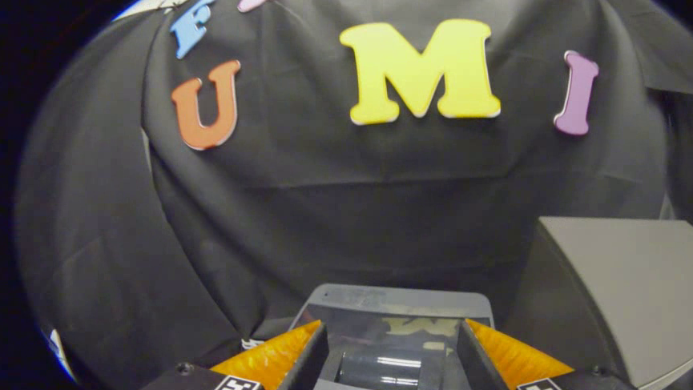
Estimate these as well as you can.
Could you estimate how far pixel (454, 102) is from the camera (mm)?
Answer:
I'd estimate 542 mm.
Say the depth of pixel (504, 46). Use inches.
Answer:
Somewhere near 17.8 in.
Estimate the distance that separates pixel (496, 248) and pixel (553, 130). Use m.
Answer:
Best guess: 0.451 m.
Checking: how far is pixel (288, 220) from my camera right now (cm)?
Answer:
About 80.8 cm.
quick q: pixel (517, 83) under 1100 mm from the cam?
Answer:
Yes.
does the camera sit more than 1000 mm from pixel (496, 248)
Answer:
No.
